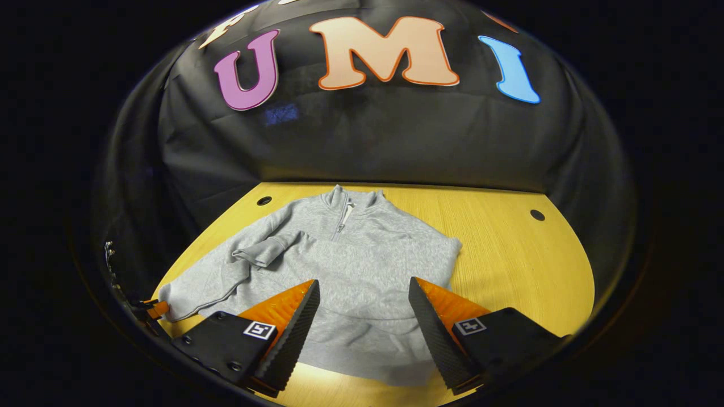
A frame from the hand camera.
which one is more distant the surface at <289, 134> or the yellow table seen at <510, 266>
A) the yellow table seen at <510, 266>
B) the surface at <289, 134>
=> B
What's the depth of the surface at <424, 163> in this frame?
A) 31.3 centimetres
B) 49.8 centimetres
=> B
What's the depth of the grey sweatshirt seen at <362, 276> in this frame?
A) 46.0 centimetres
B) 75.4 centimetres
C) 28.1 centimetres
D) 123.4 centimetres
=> C
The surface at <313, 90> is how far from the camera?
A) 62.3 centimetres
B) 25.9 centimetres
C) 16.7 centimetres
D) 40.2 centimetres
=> D
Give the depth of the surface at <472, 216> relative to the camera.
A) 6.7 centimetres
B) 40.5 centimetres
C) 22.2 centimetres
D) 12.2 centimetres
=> B
